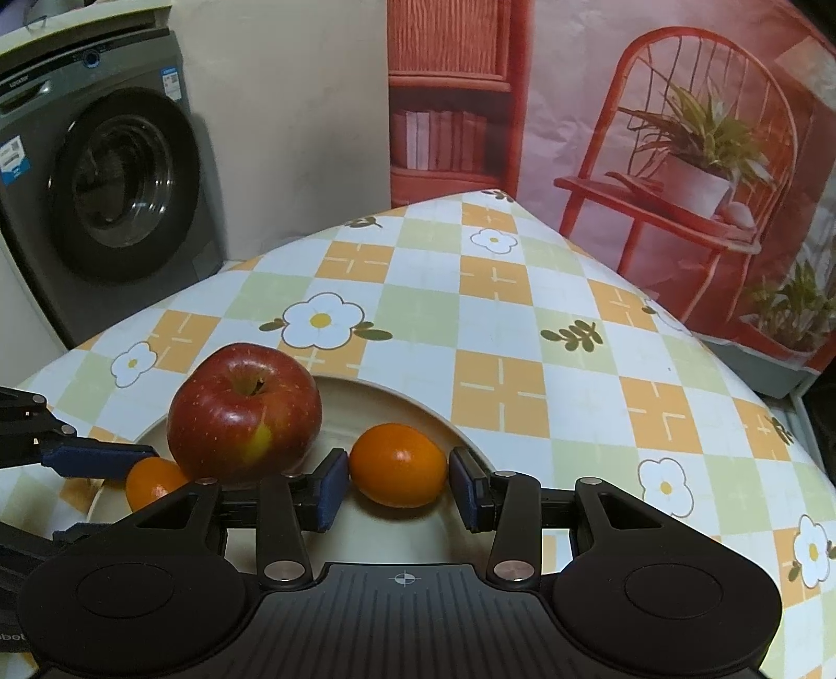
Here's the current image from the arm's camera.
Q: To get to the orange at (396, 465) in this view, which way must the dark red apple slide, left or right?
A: right
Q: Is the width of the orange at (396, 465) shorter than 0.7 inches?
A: no
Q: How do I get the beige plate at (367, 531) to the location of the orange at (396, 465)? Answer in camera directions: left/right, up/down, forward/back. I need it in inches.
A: right: 0.5 inches; up: 1.5 inches; back: 0.9 inches
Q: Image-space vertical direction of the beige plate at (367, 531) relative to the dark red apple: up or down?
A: down
